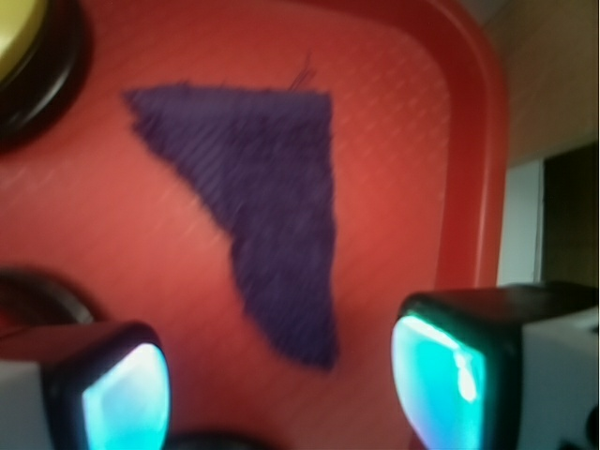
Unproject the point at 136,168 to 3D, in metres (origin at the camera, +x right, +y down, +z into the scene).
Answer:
(-0.062, -0.025, 0.127)

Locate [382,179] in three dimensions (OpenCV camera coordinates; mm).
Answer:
(45, -23, 142)

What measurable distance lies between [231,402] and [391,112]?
0.147 meters

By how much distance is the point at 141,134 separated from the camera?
12.7 cm

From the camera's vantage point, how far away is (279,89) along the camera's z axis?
137mm

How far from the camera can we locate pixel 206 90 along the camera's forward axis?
132 millimetres

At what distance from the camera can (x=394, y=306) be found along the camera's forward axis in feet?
0.448

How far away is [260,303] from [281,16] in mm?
132

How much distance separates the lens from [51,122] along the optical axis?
12.2 centimetres

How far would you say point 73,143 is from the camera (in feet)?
0.405

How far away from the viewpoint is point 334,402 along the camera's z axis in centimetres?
12.8

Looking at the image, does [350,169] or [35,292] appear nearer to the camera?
[35,292]

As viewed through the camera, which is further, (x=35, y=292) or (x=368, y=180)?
(x=368, y=180)

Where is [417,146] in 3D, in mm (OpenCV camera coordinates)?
(64, -40, 146)

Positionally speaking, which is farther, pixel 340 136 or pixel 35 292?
pixel 340 136

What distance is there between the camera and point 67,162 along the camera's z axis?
0.123 metres

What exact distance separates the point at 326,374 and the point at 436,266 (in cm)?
7.0

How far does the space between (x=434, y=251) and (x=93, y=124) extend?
161 mm

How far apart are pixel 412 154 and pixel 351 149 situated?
1.20 inches

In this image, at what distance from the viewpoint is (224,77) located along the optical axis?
0.135m

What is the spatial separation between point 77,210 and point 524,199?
0.679 ft
